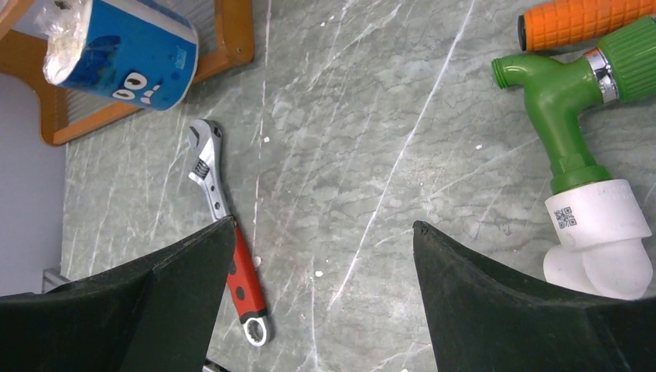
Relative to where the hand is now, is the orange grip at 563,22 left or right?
right
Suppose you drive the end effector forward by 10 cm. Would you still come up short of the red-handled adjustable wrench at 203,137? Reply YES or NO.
YES
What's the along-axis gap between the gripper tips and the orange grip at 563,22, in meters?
0.108 m
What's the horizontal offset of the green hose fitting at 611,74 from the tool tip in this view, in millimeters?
right 147 mm
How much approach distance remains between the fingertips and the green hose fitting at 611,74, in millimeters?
71 mm
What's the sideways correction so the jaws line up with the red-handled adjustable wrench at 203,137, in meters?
left 0.140 m
